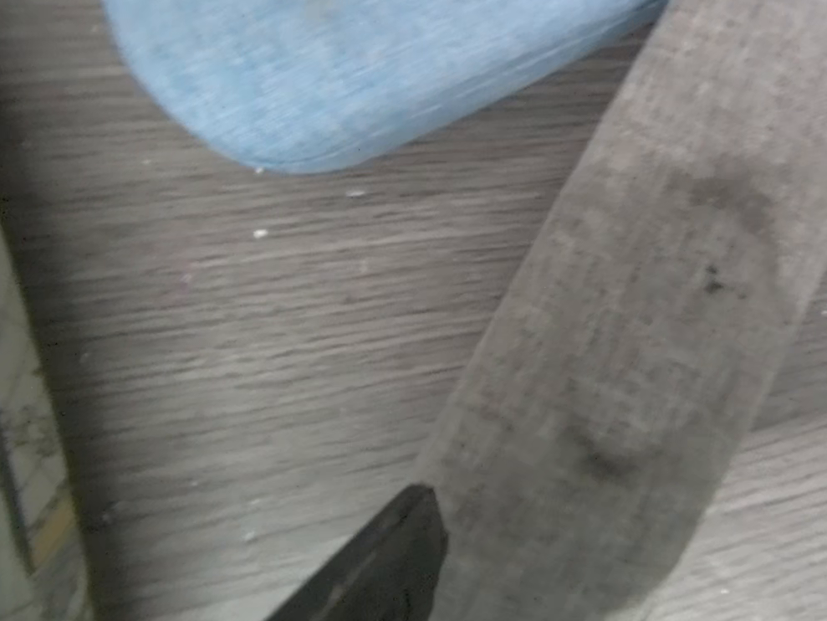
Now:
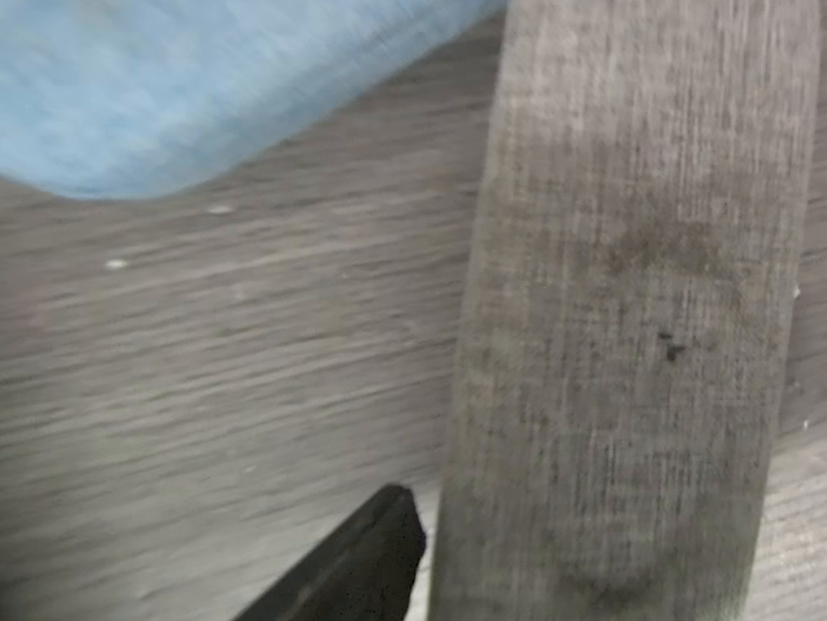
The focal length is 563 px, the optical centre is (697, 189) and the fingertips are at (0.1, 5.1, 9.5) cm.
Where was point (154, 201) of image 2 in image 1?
[305, 180]
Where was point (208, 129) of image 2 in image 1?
[379, 118]
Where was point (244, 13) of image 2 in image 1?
[428, 28]
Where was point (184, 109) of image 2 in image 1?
[367, 99]
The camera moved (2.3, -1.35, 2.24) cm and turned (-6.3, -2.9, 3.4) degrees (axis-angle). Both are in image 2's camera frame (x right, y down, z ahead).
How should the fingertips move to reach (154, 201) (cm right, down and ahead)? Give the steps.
In image 1: (305, 180)
Lens distortion: small
Without the rotation = (305, 180) rotated by (6.3, 2.9, -3.4) degrees = (342, 141)
Shift in x = 342 - 154 = 188 px
Pixels from centre = 342 - 697 = -355 px
Depth = (focal length * move right - pixels from centre * move ahead) / shift = (563 * 2.3 - (-355) * 2.24) / 188 = (1294.9 - (-795.2)) / 188 = 2090.1 / 188 = 11.1 cm
Right of the camera = (x - centre x) * depth / focal length = (154 - 697) * 11.1 / 563 = -10.7 cm
Down from the camera = (y - centre y) * depth / focal length = (201 - 189) * 11.1 / 563 = 0.2 cm
From the fingertips = (right, down, depth) - fingertips = (-10.7, 0.2, 11.1) - (0.1, 5.1, 9.5) = (-10.8, -4.9, 1.6) cm
Between the fingers? no
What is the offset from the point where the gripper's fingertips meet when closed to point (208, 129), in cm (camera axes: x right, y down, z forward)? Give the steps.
In image 1: (379, 118)
Lens distortion: small
Without the rotation = (379, 118) rotated by (6.3, 2.9, -3.4) degrees = (405, 75)
Shift in x = 405 - 208 = 197 px
Pixels from centre = 405 - 697 = -292 px
Depth = (focal length * move right - pixels from centre * move ahead) / shift = (563 * 2.3 - (-292) * 2.24) / 197 = (1294.9 - (-654.08)) / 197 = 1948.98 / 197 = 9.9 cm
Right of the camera = (x - centre x) * depth / focal length = (208 - 697) * 9.9 / 563 = -8.6 cm
Down from the camera = (y - centre y) * depth / focal length = (129 - 189) * 9.9 / 563 = -1.1 cm
From the fingertips = (right, down, depth) - fingertips = (-8.6, -1.1, 9.9) - (0.1, 5.1, 9.5) = (-8.7, -6.2, 0.4) cm
Between the fingers? no
